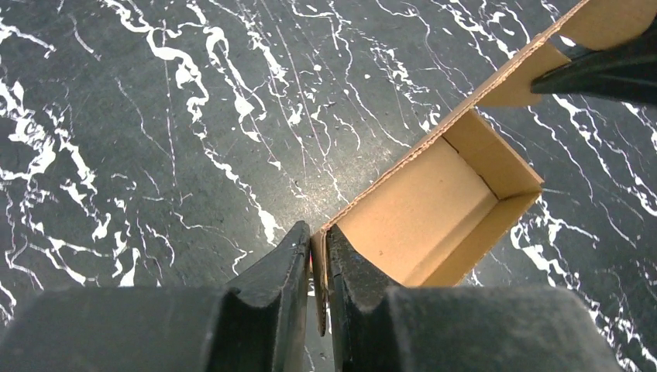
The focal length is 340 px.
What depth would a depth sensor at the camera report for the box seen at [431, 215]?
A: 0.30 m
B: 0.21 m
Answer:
A
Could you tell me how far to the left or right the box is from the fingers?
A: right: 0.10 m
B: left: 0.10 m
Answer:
A
